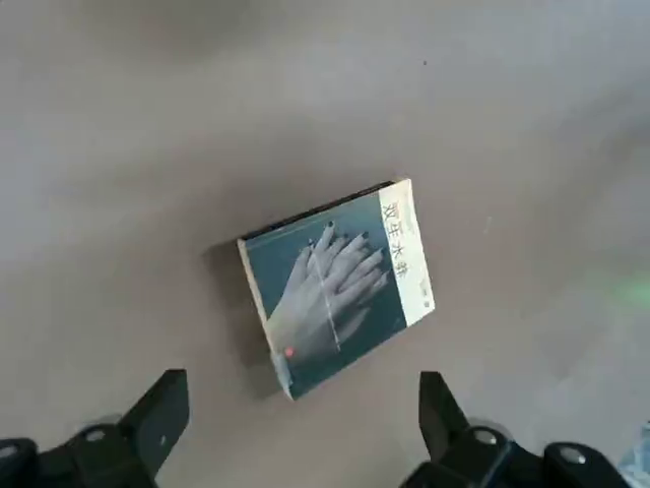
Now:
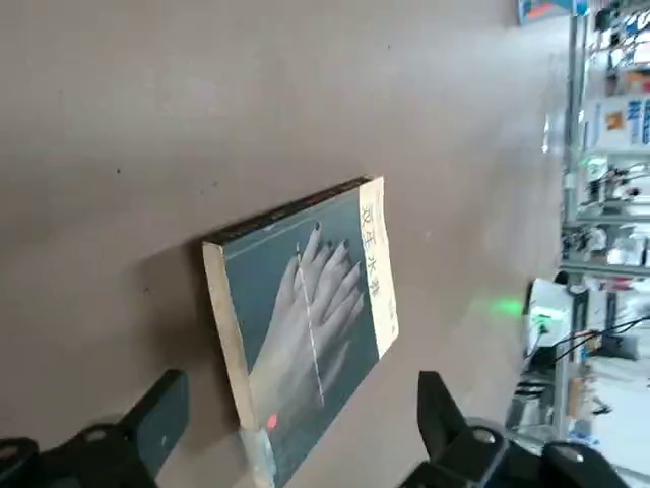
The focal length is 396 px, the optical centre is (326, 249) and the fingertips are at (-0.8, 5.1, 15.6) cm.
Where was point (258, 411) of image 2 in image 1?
[276, 343]
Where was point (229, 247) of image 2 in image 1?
[250, 241]
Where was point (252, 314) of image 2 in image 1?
[269, 283]
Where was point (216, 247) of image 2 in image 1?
[242, 241]
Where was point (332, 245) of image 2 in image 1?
[349, 237]
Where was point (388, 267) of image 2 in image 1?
[420, 253]
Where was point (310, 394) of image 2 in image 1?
[326, 341]
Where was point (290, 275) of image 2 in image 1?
[304, 258]
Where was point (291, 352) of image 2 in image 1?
[305, 310]
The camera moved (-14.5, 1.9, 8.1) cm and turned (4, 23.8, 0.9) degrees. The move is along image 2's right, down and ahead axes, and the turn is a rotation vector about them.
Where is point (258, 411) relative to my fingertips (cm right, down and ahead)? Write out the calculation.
Match in image 1: (276, 343)
Lens distortion: small
Without the rotation = (276, 343) rotated by (-4, -23.8, -0.9) degrees = (87, 393)
Parallax in x = 87 − 258 = -171 px
Pixels from centre = 87 − 326 = -239 px
Depth = (focal length × move right − pixels from centre × move ahead) / parallax = (396 × (-14.5) − (-239) × 8.1) / (-171) = (-5742 − (-1935.9)) / (-171) = -3806.1 / (-171) = 22.3 cm
Right of the camera = (x − centre x) × depth / focal length = (258 − 326) × 22.3 / 396 = -3.8 cm
Down from the camera = (y − centre y) × depth / focal length = (411 − 249) × 22.3 / 396 = 9.1 cm
Offset = (right, down, depth) − fingertips = (-3.8, 9.1, 22.3) − (-0.8, 5.1, 15.6) = (-3.0, 4.0, 6.7) cm
Would closing now pinch that exact spot? no
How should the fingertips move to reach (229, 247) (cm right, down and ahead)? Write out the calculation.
Match in image 1: (250, 241)
Lens distortion: small
Without the rotation = (250, 241) rotated by (-4, -23.8, -0.9) degrees = (52, 273)
Parallax in x = 52 − 229 = -177 px
Pixels from centre = 52 − 326 = -274 px
Depth = (focal length × move right − pixels from centre × move ahead) / parallax = (396 × (-14.5) − (-274) × 8.1) / (-177) = (-5742 − (-2219.4)) / (-177) = -3522.6 / (-177) = 19.9 cm
Right of the camera = (x − centre x) × depth / focal length = (229 − 326) × 19.9 / 396 = -4.9 cm
Down from the camera = (y − centre y) × depth / focal length = (247 − 249) × 19.9 / 396 = -0.1 cm
Offset = (right, down, depth) − fingertips = (-4.9, -0.1, 19.9) − (-0.8, 5.1, 15.6) = (-4.1, -5.2, 4.3) cm
Would closing now pinch that exact spot? no
